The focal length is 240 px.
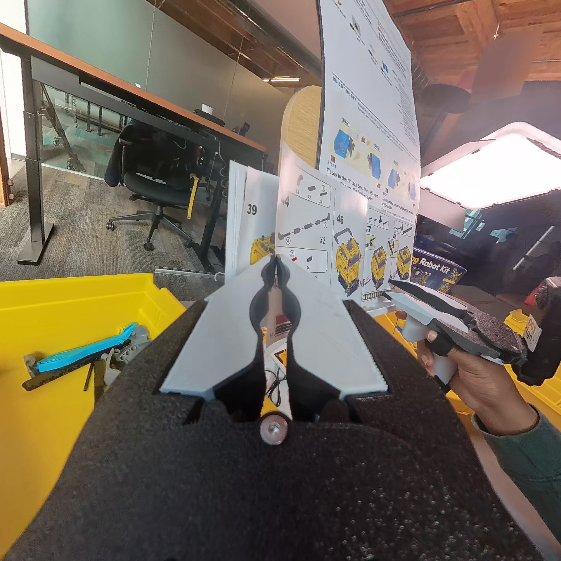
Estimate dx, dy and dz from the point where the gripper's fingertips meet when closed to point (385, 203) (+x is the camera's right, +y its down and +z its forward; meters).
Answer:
(0.143, -0.091, 0.169)

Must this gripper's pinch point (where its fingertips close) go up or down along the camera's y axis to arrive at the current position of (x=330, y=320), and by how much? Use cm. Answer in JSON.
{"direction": "down", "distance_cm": 2.9}

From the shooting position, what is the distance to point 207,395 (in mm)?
63

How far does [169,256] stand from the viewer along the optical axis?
1.947 metres

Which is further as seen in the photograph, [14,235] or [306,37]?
[306,37]

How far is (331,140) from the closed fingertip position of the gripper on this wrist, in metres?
0.155

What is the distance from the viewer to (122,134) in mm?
1855

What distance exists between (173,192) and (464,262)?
4.107m

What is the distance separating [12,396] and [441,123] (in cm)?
348.6

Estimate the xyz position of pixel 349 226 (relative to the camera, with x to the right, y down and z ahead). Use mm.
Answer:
(67, -53, 230)

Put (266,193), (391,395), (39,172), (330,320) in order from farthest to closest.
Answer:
(39,172), (266,193), (330,320), (391,395)

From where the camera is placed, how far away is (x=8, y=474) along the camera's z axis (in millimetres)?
181

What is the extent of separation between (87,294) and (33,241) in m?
1.737

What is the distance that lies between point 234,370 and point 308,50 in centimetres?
417.4

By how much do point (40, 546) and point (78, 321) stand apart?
0.296m

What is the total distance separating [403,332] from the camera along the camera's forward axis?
1.057 feet

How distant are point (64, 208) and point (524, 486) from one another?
2.827 meters

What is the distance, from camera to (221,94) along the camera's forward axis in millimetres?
3072

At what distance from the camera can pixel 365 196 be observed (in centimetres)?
28.5

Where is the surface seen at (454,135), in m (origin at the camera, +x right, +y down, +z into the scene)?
(2.177, -1.818, 2.950)

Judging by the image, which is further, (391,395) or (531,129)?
(531,129)

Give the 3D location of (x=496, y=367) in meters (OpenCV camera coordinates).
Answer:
(0.252, 0.102, 0.275)

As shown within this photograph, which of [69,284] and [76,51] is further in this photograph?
[76,51]

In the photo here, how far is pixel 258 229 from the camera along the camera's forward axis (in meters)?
0.162

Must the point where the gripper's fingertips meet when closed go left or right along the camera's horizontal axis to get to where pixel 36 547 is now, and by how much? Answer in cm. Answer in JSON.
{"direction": "left", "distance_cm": 4.1}

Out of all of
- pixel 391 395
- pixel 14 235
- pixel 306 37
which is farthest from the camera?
pixel 306 37

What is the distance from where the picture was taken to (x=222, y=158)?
144.2cm
